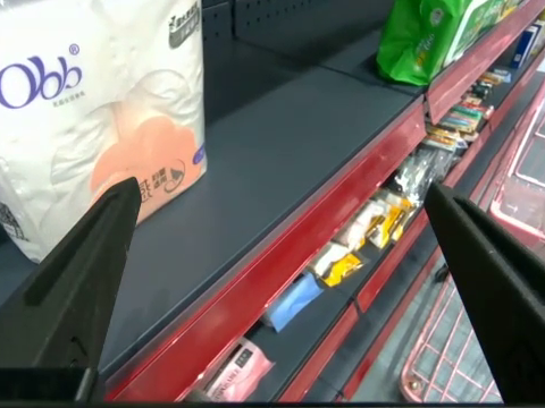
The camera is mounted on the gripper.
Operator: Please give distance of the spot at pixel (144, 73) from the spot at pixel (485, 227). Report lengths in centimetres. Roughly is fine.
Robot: 19 centimetres or so.
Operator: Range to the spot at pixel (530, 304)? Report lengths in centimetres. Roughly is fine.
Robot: Looks like 8 centimetres.
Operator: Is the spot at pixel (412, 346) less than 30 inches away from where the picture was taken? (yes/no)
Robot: no
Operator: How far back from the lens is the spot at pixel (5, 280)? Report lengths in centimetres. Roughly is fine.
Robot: 25 centimetres or so.
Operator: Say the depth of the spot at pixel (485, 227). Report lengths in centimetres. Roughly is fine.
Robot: It's 11 centimetres away.
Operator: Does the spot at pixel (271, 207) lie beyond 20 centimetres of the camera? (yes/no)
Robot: yes
